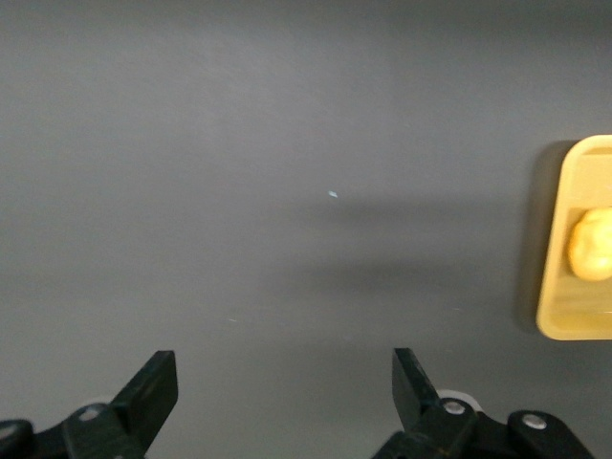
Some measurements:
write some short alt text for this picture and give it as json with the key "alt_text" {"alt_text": "black gripper fingers over a plain grey surface, with a yellow tray holding a rounded yellow object at the right edge"}
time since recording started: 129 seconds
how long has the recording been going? it's been going for 129 seconds.
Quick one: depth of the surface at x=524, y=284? 0.489 m
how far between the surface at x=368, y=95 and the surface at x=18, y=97 0.408 m
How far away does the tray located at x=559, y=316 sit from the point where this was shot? 0.495 m
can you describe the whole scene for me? it's a view down onto a mostly empty grey surface, with two black gripper fingers poking in from the bottom. a yellow tray is partly cut off at the right edge, and a rounded yellow object sits inside it. there are soft shadows and a few tiny pale specks on the surface.
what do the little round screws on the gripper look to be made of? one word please metal
